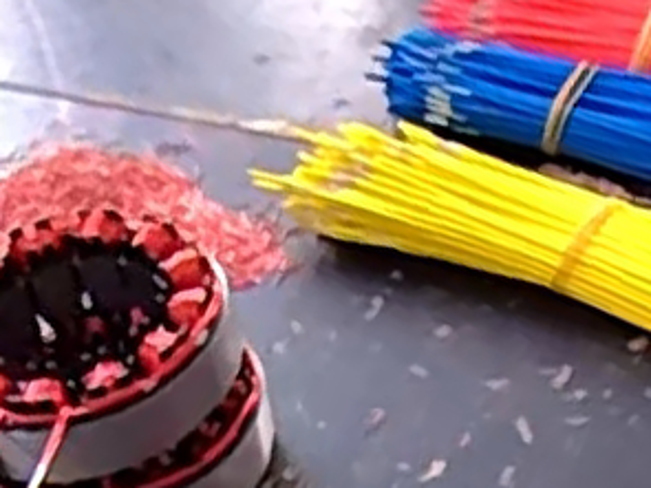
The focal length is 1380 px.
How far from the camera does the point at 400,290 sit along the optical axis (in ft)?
1.714

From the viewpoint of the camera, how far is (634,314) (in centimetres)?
48.5

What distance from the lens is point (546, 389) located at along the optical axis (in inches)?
18.61

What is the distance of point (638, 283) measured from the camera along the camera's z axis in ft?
1.574

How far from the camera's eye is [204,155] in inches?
23.58

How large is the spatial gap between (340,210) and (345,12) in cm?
19.3

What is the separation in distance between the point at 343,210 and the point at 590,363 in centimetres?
11.2

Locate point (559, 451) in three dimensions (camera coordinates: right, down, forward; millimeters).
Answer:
(77, 68, 449)

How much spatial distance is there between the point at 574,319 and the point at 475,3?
18.4cm

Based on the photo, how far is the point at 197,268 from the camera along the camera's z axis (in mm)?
424

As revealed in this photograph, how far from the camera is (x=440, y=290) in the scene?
1.705ft

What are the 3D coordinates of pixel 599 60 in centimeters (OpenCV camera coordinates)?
(11.8, -7.9, 59.3)

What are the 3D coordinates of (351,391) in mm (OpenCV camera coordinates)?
(9, 51, 483)

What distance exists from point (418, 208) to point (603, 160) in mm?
88

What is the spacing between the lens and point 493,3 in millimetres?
623

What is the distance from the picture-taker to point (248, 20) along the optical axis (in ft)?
2.259

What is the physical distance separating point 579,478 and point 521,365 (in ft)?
0.189

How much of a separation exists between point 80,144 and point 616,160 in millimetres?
228
